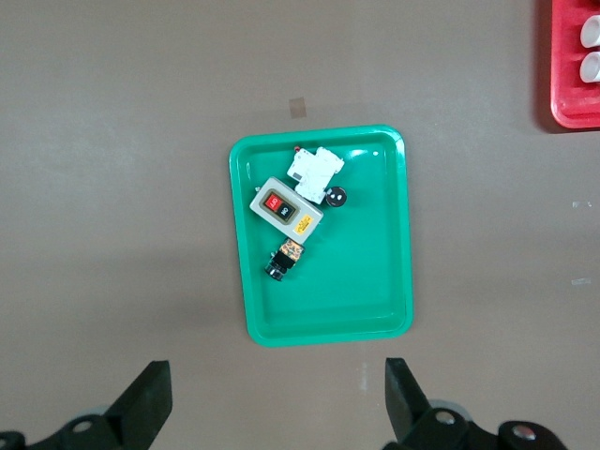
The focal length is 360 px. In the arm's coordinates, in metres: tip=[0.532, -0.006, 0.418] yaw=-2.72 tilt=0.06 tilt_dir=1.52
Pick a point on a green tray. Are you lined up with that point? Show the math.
Green tray: at (347, 291)
Where the gripper would land: (302, 235)
Gap right in the image: about 0.069 m
Gap up in the image: about -0.101 m
Image right, in the arm's axes = (cos(yaw), sin(yaw)) = (cos(-2.72), sin(-2.72)) = (-0.912, -0.409)
Image up, in the arm's axes = (-sin(yaw), cos(yaw)) = (0.409, -0.912)
Move = gap right * image right + gap up * image up = 0.069 * (-0.912, -0.409) + (-0.101) * (0.409, -0.912) = (-0.104, 0.064) m
Target = tip + move = (0.532, -0.006) + (-0.104, 0.064) = (0.428, 0.058) m
Length of the move = sqrt((-0.104)^2 + 0.064^2) = 0.122 m
Lined up (within 0.02 m)? 0.122 >= 0.02, so no
